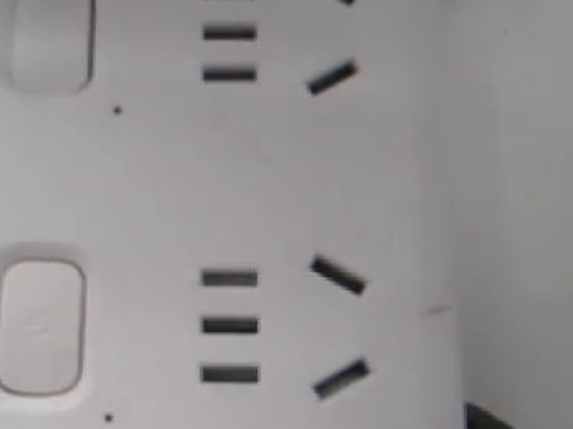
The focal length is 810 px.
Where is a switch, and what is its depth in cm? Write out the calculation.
Location: (55, 7)
Endpoints: (14, 36), (91, 38)
Size in the image = √((91 - 14)² + (38 - 36)²) = 77 px
Real size ≈ 1.1 cm
Distance = focal length · real size / size in the image = 810 · 1.1 / 77 = 11.6 cm
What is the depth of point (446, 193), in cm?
11.2
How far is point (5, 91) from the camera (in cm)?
11.5
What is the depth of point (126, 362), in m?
0.10
